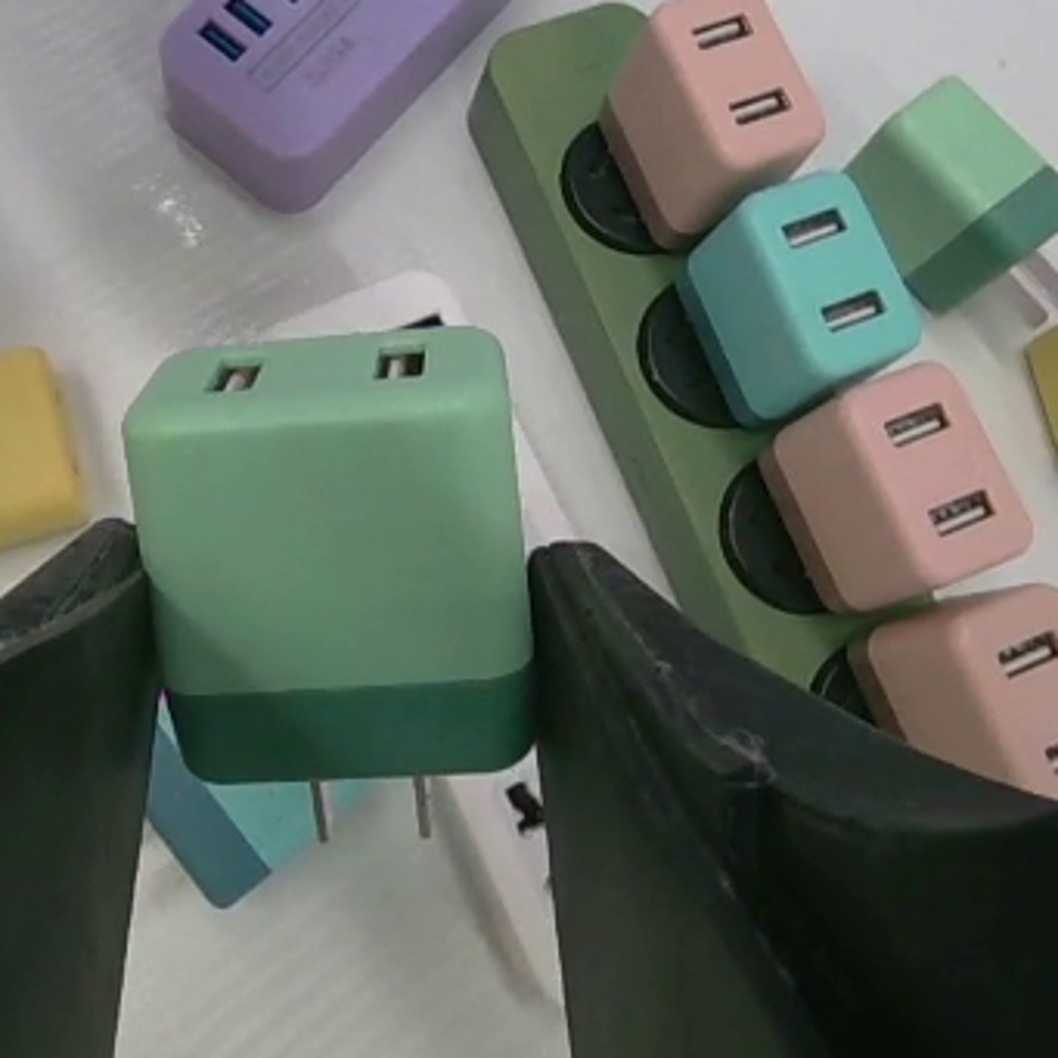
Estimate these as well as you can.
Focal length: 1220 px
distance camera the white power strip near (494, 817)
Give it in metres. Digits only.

0.248

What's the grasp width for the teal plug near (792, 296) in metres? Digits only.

0.043

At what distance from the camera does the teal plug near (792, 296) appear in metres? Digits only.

0.232

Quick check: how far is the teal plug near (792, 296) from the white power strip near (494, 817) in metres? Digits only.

0.119

